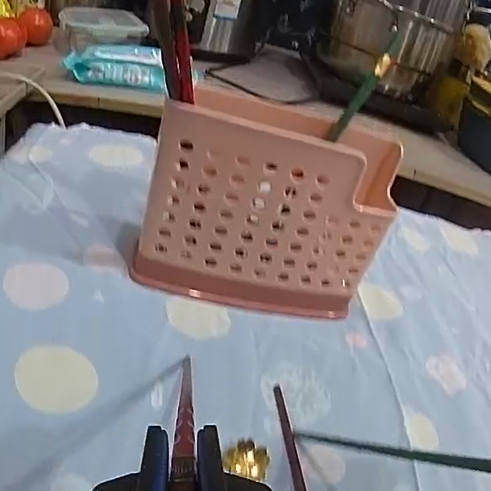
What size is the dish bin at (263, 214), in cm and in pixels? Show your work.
Actual size ≈ 16.0 cm
Edges: (248, 308), (291, 107)
Size in pixels = √((291 − 248)² + (308 − 107)²) = 206 px
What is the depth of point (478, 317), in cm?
45.5
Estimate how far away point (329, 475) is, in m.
0.286
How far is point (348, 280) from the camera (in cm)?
38.2
